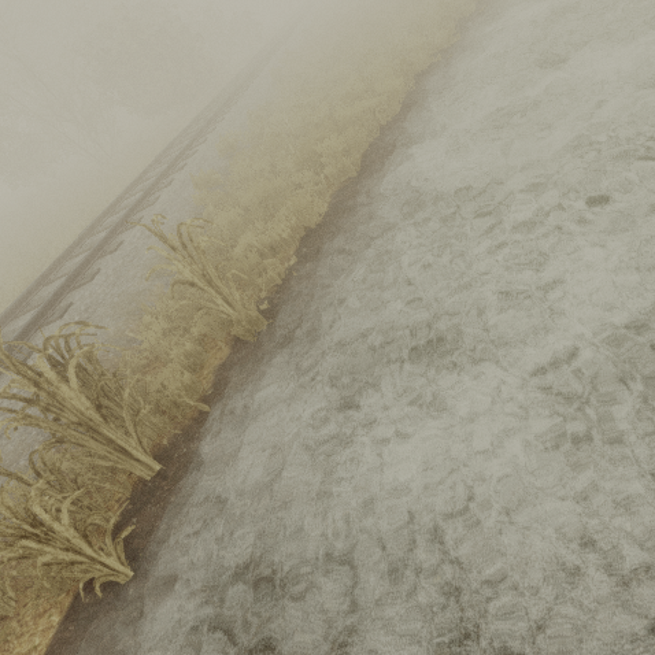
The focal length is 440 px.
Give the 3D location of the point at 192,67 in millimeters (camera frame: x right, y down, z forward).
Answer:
(-7651, -14899, 24639)

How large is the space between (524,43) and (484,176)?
5.08m

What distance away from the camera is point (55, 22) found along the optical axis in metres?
32.7

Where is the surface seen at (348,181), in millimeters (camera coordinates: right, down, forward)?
(391, -2601, 7564)

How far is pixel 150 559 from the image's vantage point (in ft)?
13.4

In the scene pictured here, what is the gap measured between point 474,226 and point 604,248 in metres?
1.52

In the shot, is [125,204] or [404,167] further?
[125,204]

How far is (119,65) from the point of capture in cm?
2248

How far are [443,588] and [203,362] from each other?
394 cm

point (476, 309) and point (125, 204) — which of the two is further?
point (125, 204)

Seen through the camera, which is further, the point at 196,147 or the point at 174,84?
the point at 174,84

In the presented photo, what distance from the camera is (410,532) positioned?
3121 mm

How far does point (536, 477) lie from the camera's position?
292cm

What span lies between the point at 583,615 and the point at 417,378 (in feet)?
6.61

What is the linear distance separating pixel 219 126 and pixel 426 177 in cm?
1016

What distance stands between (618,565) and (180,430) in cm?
416

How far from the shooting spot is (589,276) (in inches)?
147

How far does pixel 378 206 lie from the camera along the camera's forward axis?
6.48 meters

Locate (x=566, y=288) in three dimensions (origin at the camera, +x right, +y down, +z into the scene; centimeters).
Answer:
(217, -36, 379)

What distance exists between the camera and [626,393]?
295 cm

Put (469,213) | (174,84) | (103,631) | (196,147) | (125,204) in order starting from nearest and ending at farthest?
(103,631)
(469,213)
(125,204)
(196,147)
(174,84)

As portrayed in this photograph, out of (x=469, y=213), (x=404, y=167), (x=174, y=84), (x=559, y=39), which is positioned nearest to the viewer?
(x=469, y=213)

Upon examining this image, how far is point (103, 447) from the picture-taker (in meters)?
4.38
